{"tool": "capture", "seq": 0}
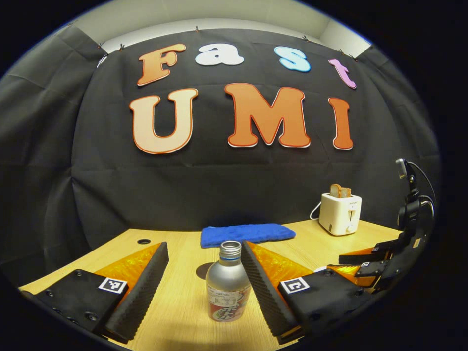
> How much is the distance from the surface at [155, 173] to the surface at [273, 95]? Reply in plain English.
That's roughly 60.2cm.
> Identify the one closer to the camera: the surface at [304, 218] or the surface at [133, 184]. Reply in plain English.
The surface at [133, 184] is closest.
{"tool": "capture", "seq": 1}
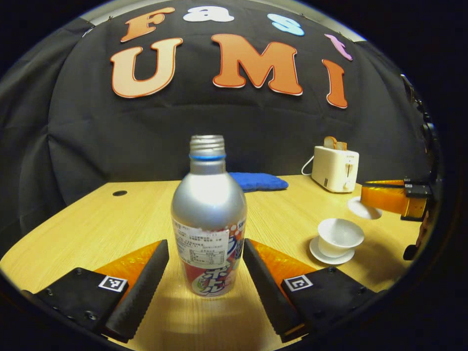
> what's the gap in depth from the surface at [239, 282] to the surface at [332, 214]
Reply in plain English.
The surface at [332, 214] is 16.8cm farther back.
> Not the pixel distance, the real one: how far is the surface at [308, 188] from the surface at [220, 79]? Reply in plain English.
I'd say 50.3cm.
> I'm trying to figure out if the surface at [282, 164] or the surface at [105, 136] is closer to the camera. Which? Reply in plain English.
The surface at [105, 136], by the look of it.
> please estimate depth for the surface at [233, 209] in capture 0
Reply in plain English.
60.3cm or so.
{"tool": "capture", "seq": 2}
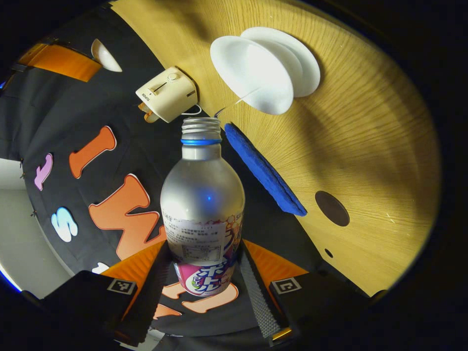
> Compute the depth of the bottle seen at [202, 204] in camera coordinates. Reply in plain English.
About 8.9cm.
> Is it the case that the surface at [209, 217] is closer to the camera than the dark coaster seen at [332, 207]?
Yes
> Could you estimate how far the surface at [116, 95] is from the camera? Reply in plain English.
The depth is 41.5cm.
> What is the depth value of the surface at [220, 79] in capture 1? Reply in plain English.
Depth: 44.1cm.
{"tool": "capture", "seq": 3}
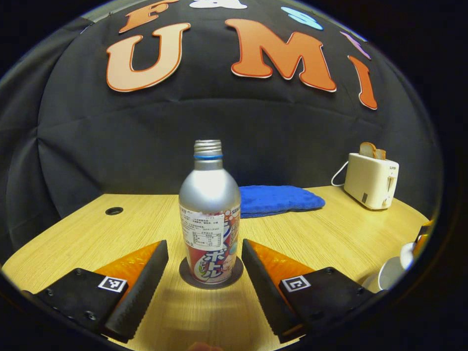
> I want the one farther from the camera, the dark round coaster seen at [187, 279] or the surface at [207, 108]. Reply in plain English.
I think the surface at [207, 108].
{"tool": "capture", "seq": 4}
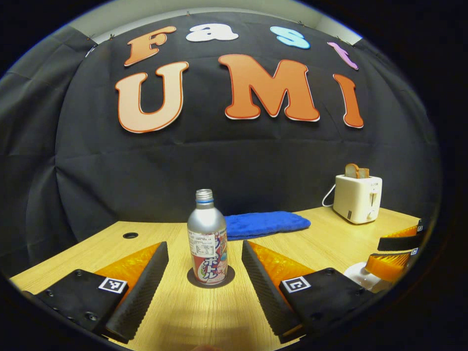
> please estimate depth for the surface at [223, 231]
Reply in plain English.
Estimated at 20.8cm.
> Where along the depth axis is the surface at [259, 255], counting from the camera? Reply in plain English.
It's 11.9cm away.
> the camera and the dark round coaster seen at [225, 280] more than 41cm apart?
No
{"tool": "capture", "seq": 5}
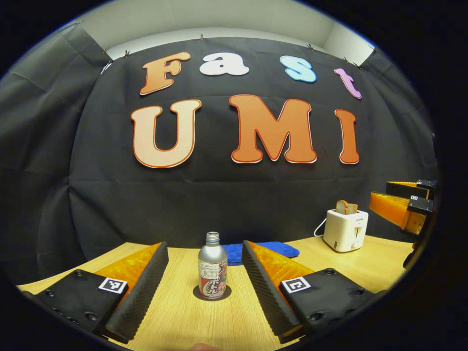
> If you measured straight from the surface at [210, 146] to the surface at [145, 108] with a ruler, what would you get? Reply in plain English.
34.0cm
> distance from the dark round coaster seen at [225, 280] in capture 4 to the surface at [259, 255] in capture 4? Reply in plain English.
About 15.9cm apart.
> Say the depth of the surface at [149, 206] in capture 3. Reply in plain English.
I'd estimate 35.3cm.
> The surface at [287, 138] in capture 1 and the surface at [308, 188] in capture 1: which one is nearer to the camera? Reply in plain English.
That's the surface at [308, 188] in capture 1.
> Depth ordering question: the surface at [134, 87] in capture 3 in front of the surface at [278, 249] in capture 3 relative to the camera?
No
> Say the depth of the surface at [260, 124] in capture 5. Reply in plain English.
58.3cm, roughly.
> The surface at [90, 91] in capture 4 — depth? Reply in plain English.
Looks like 35.9cm.
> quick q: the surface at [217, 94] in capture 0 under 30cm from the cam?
No
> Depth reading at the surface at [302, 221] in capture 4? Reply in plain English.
It's 42.0cm away.
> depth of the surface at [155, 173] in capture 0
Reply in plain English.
Looks like 53.9cm.
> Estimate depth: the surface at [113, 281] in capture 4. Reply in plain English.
Estimated at 5.2cm.
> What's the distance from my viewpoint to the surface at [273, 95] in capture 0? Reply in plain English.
Close to 57.9cm.
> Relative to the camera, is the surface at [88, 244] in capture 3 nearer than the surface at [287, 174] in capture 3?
Yes
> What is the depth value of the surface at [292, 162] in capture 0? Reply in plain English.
That's 61.8cm.
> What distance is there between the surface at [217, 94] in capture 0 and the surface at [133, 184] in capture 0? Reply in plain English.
That's roughly 52.7cm.
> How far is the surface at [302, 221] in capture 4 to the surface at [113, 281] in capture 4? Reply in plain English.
It comes to 46.4cm.
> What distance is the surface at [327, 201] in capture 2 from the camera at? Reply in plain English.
Estimated at 25.3cm.
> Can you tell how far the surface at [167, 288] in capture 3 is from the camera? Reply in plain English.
About 13.1cm.
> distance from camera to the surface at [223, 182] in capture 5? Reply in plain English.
The camera is 56.8cm from the surface at [223, 182] in capture 5.
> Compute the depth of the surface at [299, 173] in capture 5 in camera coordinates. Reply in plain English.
It's 61.0cm away.
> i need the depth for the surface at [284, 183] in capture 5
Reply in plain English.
It's roughly 60.0cm from the lens.
